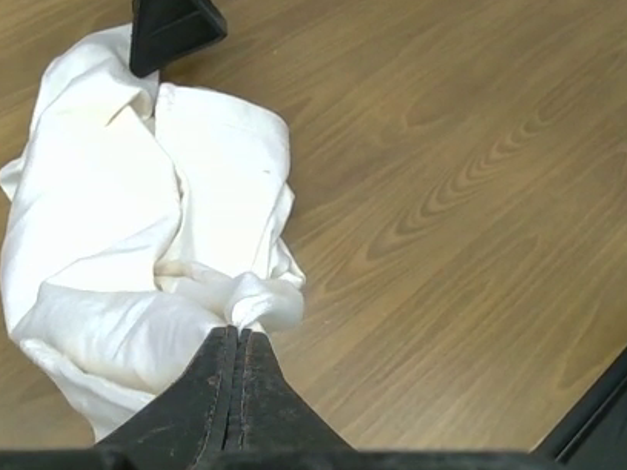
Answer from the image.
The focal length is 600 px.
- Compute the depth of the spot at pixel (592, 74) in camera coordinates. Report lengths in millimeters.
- 628 millimetres
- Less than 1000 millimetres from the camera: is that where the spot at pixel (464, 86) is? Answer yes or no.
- Yes
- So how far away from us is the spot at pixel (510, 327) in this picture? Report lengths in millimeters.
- 477 millimetres
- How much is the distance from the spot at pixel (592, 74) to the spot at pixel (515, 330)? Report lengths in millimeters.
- 302 millimetres
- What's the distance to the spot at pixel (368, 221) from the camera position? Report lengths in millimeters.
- 481 millimetres
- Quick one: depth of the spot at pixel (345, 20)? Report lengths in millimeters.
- 566 millimetres
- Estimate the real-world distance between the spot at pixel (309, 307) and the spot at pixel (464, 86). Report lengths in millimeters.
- 272 millimetres
